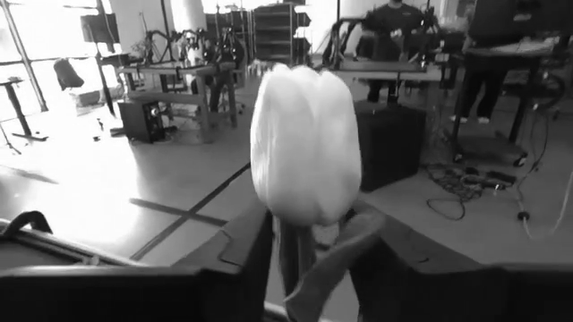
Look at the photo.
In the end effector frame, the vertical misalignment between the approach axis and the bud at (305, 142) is 32 mm up.
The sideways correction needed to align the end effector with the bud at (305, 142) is 5 mm to the left.
